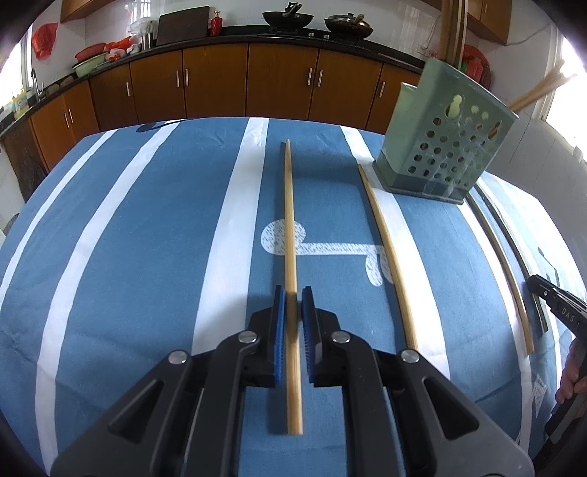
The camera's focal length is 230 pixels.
How far is the spot at pixel (256, 342) from me, looking through this camera? Give it in inches. Roughly is fine. Tell me briefly.

3 inches.

Between the spot at pixel (229, 360) and the table at (146, 238), which is at greater depth? Answer in a sentence.

The table at (146, 238) lies farther out.

Distance of the spot at pixel (454, 307) from camera < 4 inches? (Y/N)

N

Give the depth of the chopstick at (289, 219) relative to the camera. Give it in inches. Roughly is fine. Answer in a sentence.

I'd say 6 inches.

Can you see whether the spot at pixel (302, 224) or the spot at pixel (454, 196) is farther from the camera? Answer in a sentence.

My answer is the spot at pixel (454, 196).

whats closer to the camera the spot at pixel (387, 258) or the spot at pixel (228, 307)
Tell me briefly.

The spot at pixel (228, 307).

How far does the spot at pixel (454, 307) sit from the chopstick at (289, 219)? Give it in inches. Roughly is fine. Answer in a sentence.

I get 6 inches.

How far apart, point to point, are the table at (146, 238) and the spot at pixel (228, 307)? Give it in inches. Roughly is fine. Tell me briefly.

3 inches or so.

